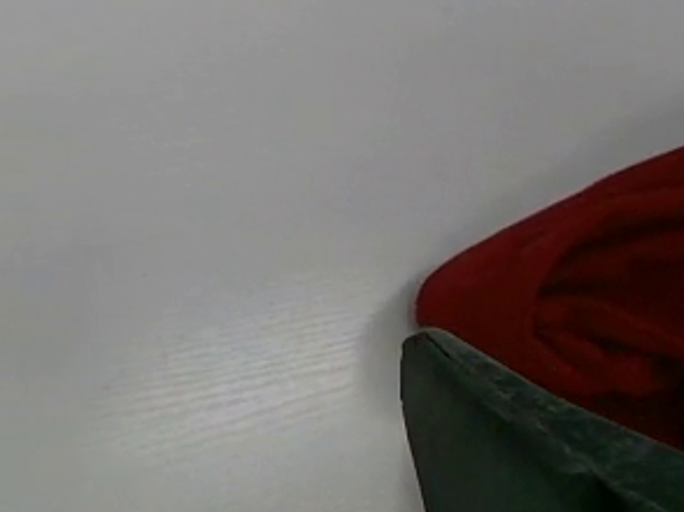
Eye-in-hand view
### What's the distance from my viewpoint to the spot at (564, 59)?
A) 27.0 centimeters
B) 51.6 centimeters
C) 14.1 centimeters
B)

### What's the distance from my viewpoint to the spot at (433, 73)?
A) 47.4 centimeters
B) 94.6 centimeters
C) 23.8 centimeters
A)

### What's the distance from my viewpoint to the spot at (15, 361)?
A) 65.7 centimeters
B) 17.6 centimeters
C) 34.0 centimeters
C)

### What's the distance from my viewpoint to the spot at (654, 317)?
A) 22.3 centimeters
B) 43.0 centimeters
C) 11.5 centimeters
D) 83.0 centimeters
B)

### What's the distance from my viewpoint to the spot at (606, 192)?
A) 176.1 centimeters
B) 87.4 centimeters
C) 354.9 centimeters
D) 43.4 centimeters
D)

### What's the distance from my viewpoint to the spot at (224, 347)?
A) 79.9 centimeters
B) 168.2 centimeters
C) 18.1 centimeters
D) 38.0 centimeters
D)

